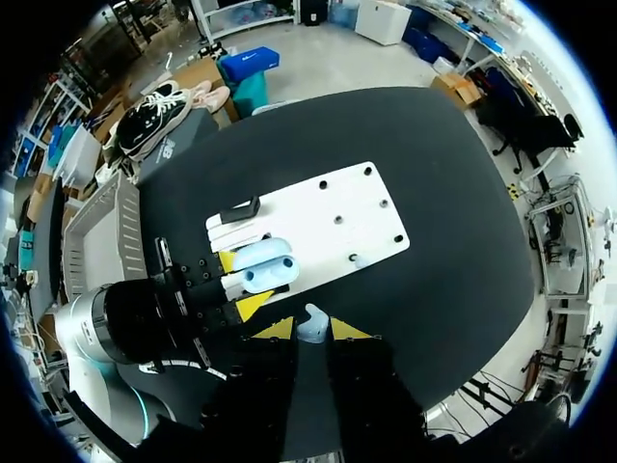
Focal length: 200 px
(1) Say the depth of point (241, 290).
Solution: 0.288 m
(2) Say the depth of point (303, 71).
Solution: 1.292 m
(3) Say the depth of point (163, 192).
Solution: 0.322 m
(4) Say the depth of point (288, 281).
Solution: 0.160 m
